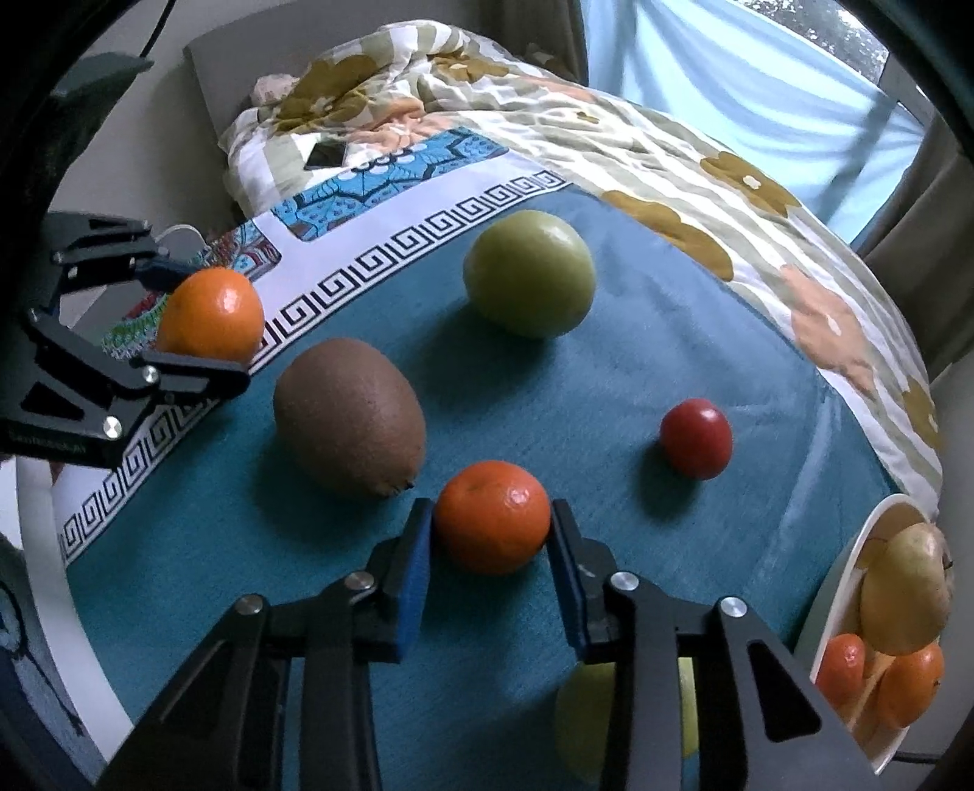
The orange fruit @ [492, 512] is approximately 3.4 cm in width.
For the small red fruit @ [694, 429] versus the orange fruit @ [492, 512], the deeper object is the small red fruit.
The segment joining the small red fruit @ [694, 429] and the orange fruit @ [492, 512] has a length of 8.5 cm.
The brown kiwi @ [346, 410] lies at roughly 11.2 cm from the camera.
